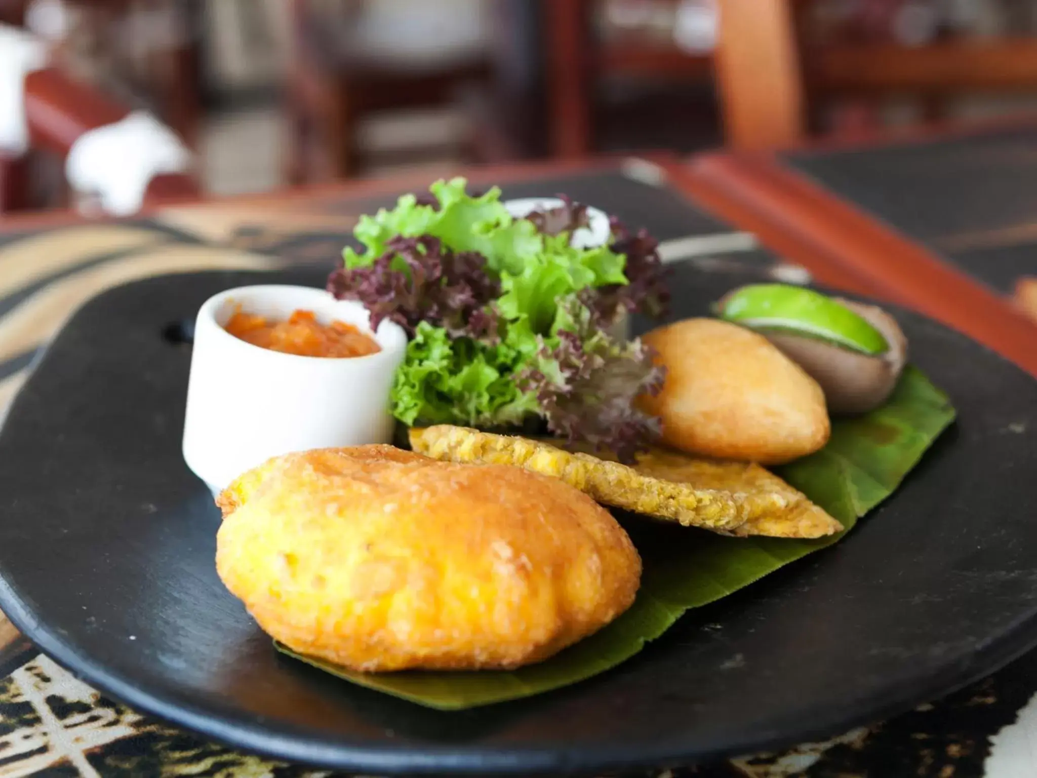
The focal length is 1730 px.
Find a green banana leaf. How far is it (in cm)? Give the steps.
Position in the image: (702, 554)
Edge pixels: (422, 704), (951, 414)
Apparent size = sqrt((951 - 422)^2 + (704 - 414)^2) = 603 px
Physical size: about 15.1 cm
Depth = focal length * physical size / apparent size = 1730 * 15.1 / 603 = 43.3 cm
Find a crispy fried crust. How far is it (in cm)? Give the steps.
Position in the image: (650, 483)
Edge pixels: (411, 434), (840, 527)
Apparent size = sqrt((840 - 411)^2 + (527 - 434)^2) = 439 px
Physical size: about 10.9 cm
Depth = focal length * physical size / apparent size = 1730 * 10.9 / 439 = 43.0 cm
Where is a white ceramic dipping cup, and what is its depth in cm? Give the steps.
Position in the image: (281, 385)
Edge pixels: (186, 416), (405, 348)
Apparent size = sqrt((405 - 186)^2 + (416 - 348)^2) = 229 px
Physical size: about 6.1 cm
Depth = focal length * physical size / apparent size = 1730 * 6.1 / 229 = 46.1 cm
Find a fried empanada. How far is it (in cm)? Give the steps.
Position in the image: (419, 560)
Edge pixels: (220, 542), (637, 579)
Apparent size = sqrt((637 - 220)^2 + (579 - 542)^2) = 419 px
Physical size: about 9.2 cm
Depth = focal length * physical size / apparent size = 1730 * 9.2 / 419 = 38.0 cm
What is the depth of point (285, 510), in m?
0.388
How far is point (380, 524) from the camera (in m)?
0.381
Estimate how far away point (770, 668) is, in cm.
38.2
